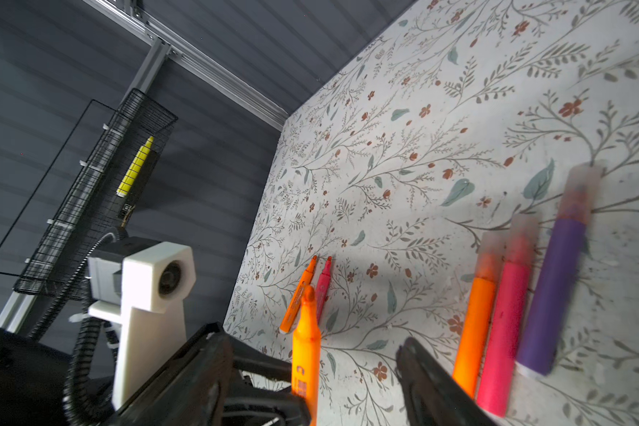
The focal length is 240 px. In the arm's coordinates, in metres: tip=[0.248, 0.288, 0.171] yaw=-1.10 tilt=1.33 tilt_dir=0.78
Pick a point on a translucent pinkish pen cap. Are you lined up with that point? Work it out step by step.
Translucent pinkish pen cap: pixel (584, 175)
Spot straight below the gripper: (481, 385)
Error right in the image ≈ 0.111 m
Error up in the image ≈ 0.098 m
Image right, in the arm's axes = (cos(yaw), sin(yaw)) = (cos(-1.10), sin(-1.10)) = (0.454, -0.891)
Image up, in the arm's axes = (-sin(yaw), cos(yaw)) = (0.891, 0.454)
Move = error right × image right + error up × image up = 0.111 × (0.454, -0.891) + 0.098 × (0.891, 0.454) = (0.138, -0.054) m
Goal = tip + move = (0.248, 0.288) + (0.138, -0.054) = (0.386, 0.234) m
Length of the move = √(0.138² + (-0.054)²) = 0.148 m
Lined up (within 0.02 m)? 0.148 ≥ 0.02, so no
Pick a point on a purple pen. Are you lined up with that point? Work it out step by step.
Purple pen: pixel (534, 356)
Spot straight below the gripper: (481, 385)
Error right in the image ≈ 0.036 m
Error up in the image ≈ 0.010 m
Image right, in the arm's axes = (cos(yaw), sin(yaw)) = (cos(-1.10), sin(-1.10)) = (0.454, -0.891)
Image up, in the arm's axes = (-sin(yaw), cos(yaw)) = (0.891, 0.454)
Move = error right × image right + error up × image up = 0.036 × (0.454, -0.891) + 0.010 × (0.891, 0.454) = (0.025, -0.028) m
Goal = tip + move = (0.248, 0.288) + (0.025, -0.028) = (0.273, 0.260) m
Length of the move = √(0.025² + (-0.028)²) = 0.038 m
Lined up (within 0.02 m)? 0.038 ≥ 0.02, so no
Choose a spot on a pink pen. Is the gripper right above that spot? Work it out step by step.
Pink pen: pixel (324, 281)
Spot straight below the gripper: (481, 385)
Error right in the image ≈ -0.156 m
Error up in the image ≈ 0.130 m
Image right, in the arm's axes = (cos(yaw), sin(yaw)) = (cos(-1.10), sin(-1.10)) = (0.454, -0.891)
Image up, in the arm's axes = (-sin(yaw), cos(yaw)) = (0.891, 0.454)
Move = error right × image right + error up × image up = -0.156 × (0.454, -0.891) + 0.130 × (0.891, 0.454) = (0.045, 0.198) m
Goal = tip + move = (0.248, 0.288) + (0.045, 0.198) = (0.293, 0.486) m
Length of the move = √(0.045² + 0.198²) = 0.203 m
Lined up (within 0.02 m)? 0.203 ≥ 0.02, so no
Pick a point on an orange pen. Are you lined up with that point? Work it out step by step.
Orange pen: pixel (288, 322)
Spot straight below the gripper: (481, 385)
Error right in the image ≈ -0.243 m
Error up in the image ≈ 0.101 m
Image right, in the arm's axes = (cos(yaw), sin(yaw)) = (cos(-1.10), sin(-1.10)) = (0.454, -0.891)
Image up, in the arm's axes = (-sin(yaw), cos(yaw)) = (0.891, 0.454)
Move = error right × image right + error up × image up = -0.243 × (0.454, -0.891) + 0.101 × (0.891, 0.454) = (-0.020, 0.262) m
Goal = tip + move = (0.248, 0.288) + (-0.020, 0.262) = (0.228, 0.550) m
Length of the move = √((-0.020)² + 0.262²) = 0.263 m
Lined up (within 0.02 m)? 0.263 ≥ 0.02, so no
